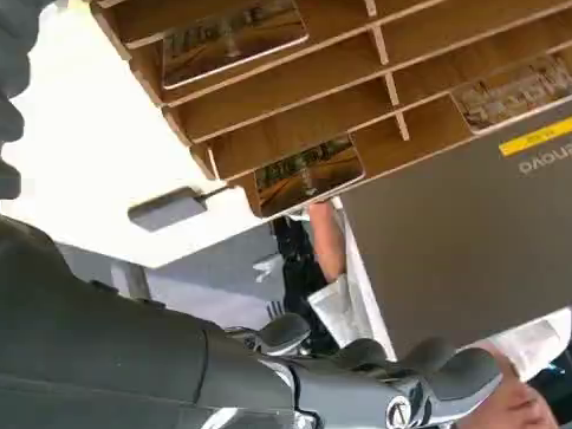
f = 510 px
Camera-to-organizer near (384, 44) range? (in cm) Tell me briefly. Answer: About 22.8 centimetres.
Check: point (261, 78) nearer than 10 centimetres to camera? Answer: No.
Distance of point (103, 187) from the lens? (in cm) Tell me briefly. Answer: Roughly 50.0 centimetres from the viewpoint.
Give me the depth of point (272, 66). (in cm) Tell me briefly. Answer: Point (272, 66) sits about 22.9 centimetres away.
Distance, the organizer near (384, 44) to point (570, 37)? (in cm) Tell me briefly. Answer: Roughly 9.9 centimetres in a straight line.
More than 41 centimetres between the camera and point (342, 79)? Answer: No.
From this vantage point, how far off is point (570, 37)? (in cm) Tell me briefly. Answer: Somewhere near 23.9 centimetres.
